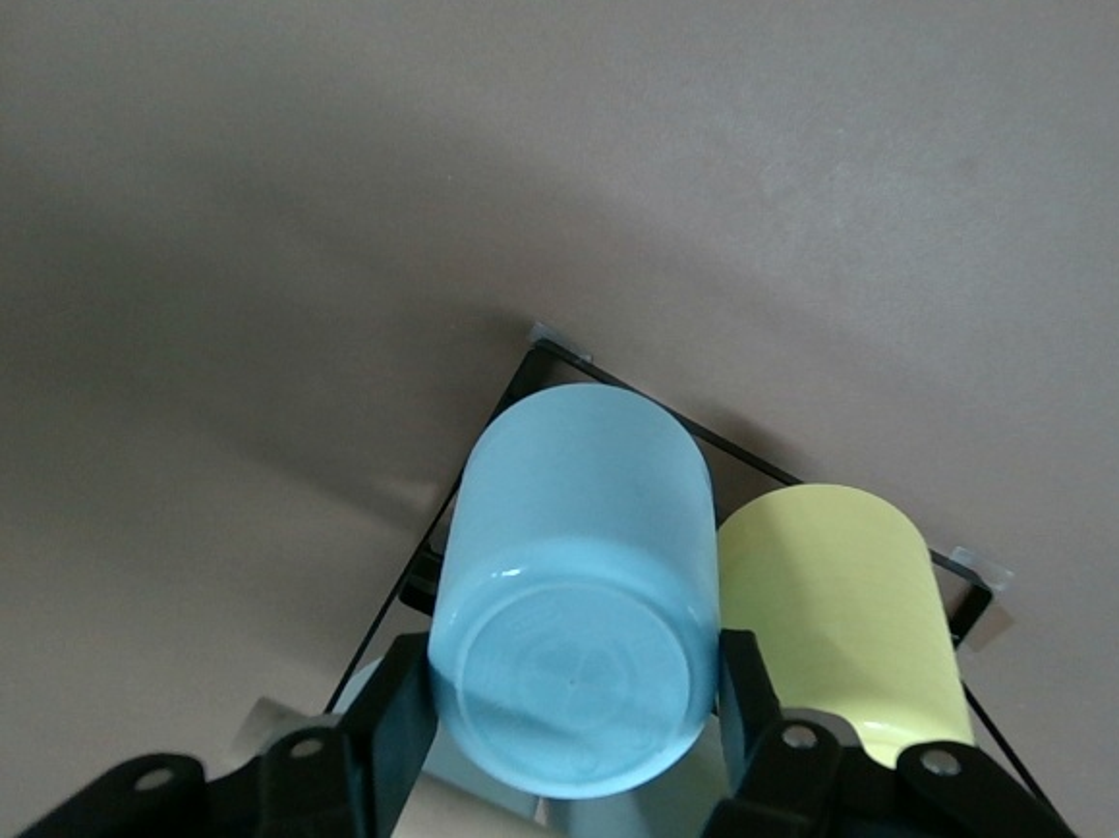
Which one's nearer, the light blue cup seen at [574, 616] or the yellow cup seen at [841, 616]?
light blue cup

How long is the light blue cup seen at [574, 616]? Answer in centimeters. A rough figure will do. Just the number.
10

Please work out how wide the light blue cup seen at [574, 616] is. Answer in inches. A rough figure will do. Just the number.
2

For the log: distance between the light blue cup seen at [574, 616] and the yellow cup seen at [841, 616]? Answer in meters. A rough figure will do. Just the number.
0.09

